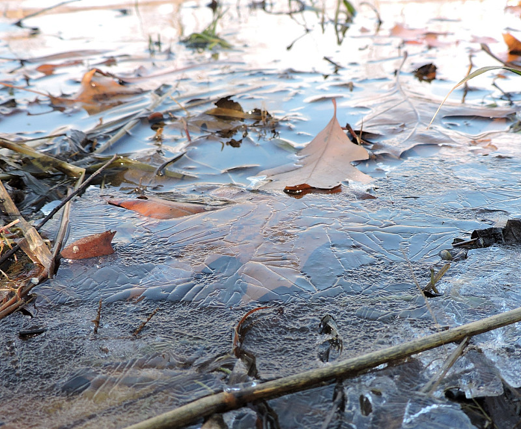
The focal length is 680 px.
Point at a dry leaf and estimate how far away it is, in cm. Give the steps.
Position in the image: (322, 161)
Endpoints: (262, 187), (361, 147)
Size in the image = sqrt((361 - 262)^2 + (187 - 147)^2) = 107 px
Actual size ≈ 8.6 cm
Distance = focal length * actual size / size in the image = 680 * 8.6 / 107 = 54.7 cm
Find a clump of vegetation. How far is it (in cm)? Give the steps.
Position in the image: (208, 36)
Endpoints: (188, 47), (222, 15)
Size in the image = sqrt((222 - 188)^2 + (47 - 15)^2) = 47 px
Actual size ≈ 7.3 cm
Distance = focal length * actual size / size in the image = 680 * 7.3 / 47 = 105.6 cm
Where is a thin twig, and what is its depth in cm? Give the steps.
Position in the image: (60, 236)
Endpoints: (50, 278), (80, 177)
Size in the image = sqrt((80 - 50)^2 + (278 - 177)^2) = 105 px
Actual size ≈ 7.0 cm
Distance = focal length * actual size / size in the image = 680 * 7.0 / 105 = 45.3 cm
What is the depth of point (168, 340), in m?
0.39
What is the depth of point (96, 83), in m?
0.77
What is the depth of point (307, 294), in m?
0.41
